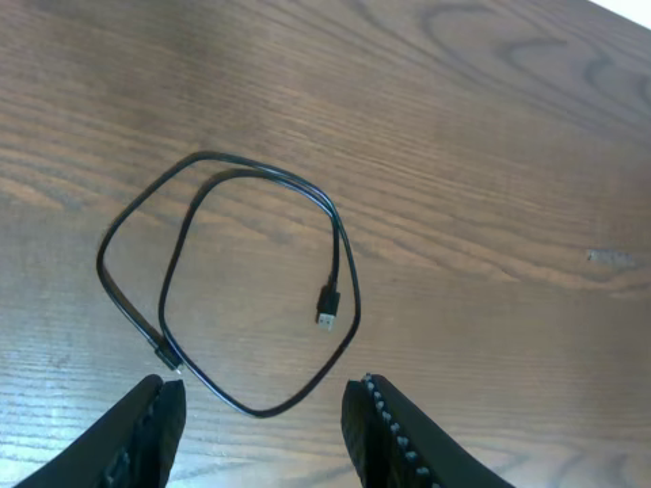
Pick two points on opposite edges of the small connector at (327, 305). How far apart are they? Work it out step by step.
True size ~ 3.8 cm
Endpoints: (322, 327), (332, 285)
Apparent size = sqrt((332 - 322)**2 + (327 - 285)**2) = 43 px
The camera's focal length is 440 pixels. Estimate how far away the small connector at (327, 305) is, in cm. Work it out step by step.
Distance from the camera = focal length * true size / apparent size = 440 * 3.8 / 43 = 38.9 cm
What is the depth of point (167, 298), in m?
0.342
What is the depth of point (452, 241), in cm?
43.8
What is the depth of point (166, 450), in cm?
9.4
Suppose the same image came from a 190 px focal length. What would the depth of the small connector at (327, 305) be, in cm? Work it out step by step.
Distance from the camera = focal length * true size / apparent size = 190 * 3.8 / 43 = 16.8 cm
